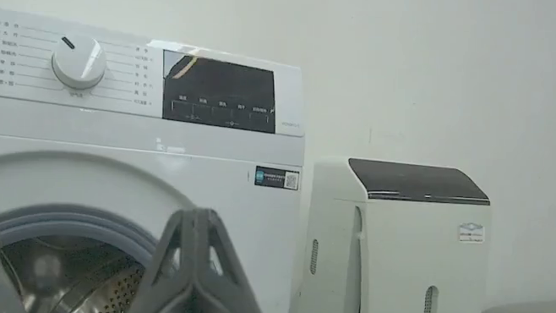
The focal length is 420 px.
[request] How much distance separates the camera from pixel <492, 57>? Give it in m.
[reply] Maybe 1.499 m.
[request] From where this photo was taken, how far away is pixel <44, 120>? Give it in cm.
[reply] It's 40.8 cm away.
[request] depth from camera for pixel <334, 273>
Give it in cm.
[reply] The camera is 90.9 cm from pixel <334, 273>.
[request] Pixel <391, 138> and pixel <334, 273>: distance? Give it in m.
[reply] Looks like 0.554 m.
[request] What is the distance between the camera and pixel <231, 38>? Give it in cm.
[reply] 108.2 cm.
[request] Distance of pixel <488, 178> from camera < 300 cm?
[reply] yes
